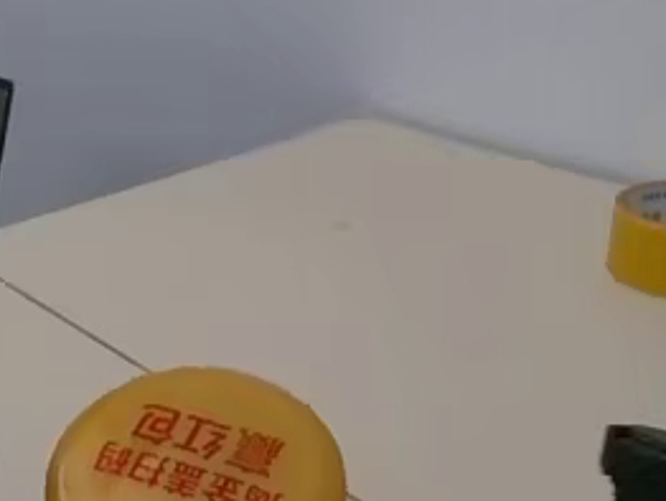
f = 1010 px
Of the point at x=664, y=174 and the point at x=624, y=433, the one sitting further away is the point at x=664, y=174.
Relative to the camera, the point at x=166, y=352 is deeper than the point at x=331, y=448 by 41 cm.
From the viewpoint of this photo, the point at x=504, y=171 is 74 cm away.
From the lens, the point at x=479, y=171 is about 74 cm away.
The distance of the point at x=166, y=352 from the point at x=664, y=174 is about 37 cm.
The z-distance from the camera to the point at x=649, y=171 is 70 cm.
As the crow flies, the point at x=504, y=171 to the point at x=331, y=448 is 66 cm.
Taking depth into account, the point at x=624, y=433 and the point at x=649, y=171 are 63 cm apart.
